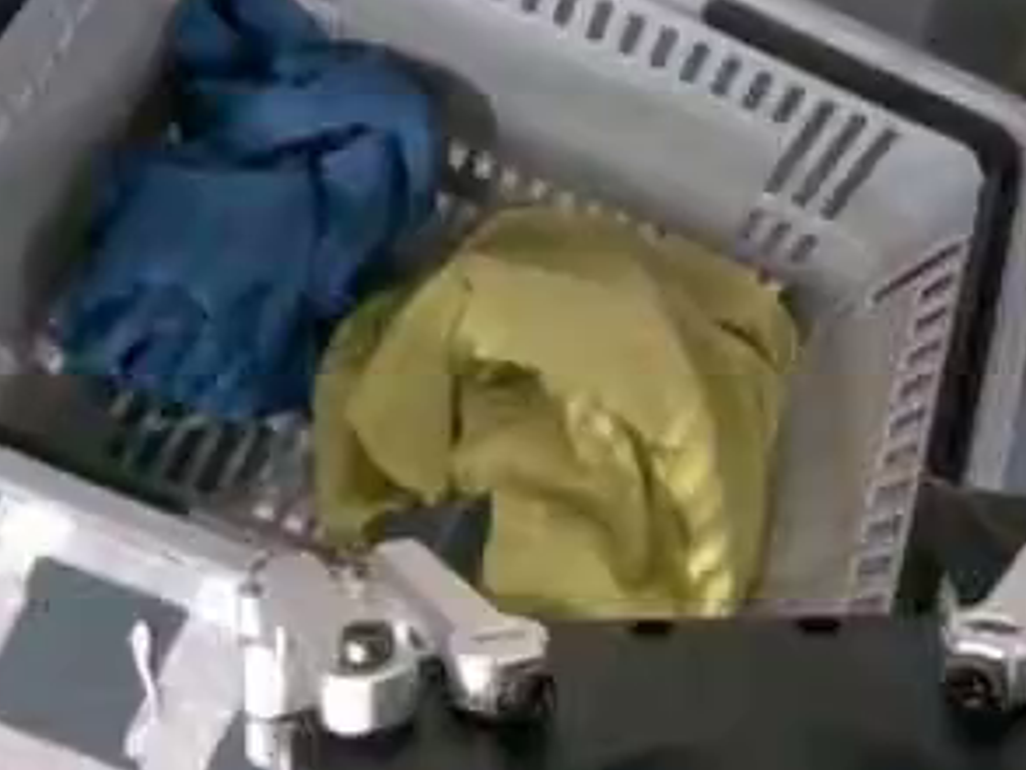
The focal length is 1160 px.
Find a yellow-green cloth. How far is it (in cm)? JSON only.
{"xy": [565, 404], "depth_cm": 53.6}
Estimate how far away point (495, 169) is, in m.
0.657
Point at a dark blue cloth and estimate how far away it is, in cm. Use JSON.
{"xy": [250, 187], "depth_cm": 54.3}
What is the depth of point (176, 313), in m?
0.537
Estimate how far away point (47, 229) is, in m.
0.531
